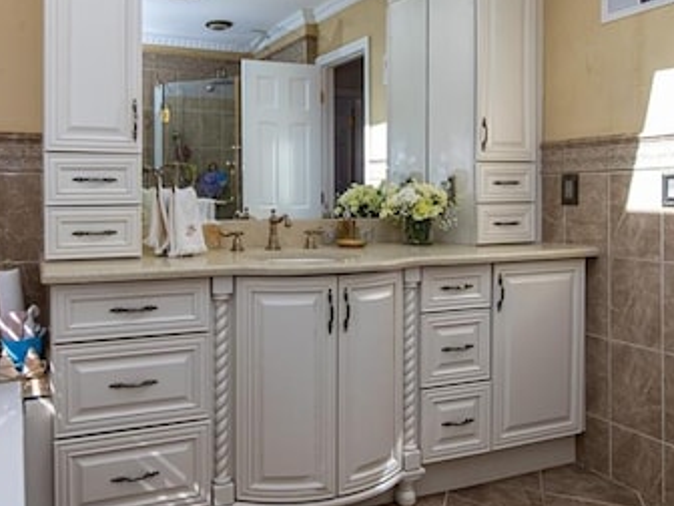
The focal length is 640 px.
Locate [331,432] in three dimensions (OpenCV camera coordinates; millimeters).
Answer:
(-28, 584, 2141)

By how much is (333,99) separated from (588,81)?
104 centimetres

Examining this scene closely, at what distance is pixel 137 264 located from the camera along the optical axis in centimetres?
205

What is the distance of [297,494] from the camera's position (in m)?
2.10

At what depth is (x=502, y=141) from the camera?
2903 millimetres

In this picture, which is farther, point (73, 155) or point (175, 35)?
point (175, 35)

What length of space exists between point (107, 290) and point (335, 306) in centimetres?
73

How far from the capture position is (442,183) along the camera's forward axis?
9.83ft

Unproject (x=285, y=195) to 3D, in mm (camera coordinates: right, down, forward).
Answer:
(-232, -252, 2780)

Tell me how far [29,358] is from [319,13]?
1888mm

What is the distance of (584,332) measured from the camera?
2837 millimetres

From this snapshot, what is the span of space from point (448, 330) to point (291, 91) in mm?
1196

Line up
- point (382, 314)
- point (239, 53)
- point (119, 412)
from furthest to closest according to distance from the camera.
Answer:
1. point (239, 53)
2. point (382, 314)
3. point (119, 412)

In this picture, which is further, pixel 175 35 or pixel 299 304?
pixel 175 35

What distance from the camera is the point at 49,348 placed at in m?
1.91

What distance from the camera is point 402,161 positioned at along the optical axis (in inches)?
120

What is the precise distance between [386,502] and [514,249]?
1.11 metres

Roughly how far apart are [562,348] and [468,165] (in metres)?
0.84

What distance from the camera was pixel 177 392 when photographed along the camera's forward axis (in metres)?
1.98

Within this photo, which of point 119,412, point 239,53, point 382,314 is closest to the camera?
point 119,412

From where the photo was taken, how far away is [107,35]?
6.70ft

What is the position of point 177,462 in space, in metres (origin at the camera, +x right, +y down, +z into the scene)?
(-0.51, 0.66, 1.99)
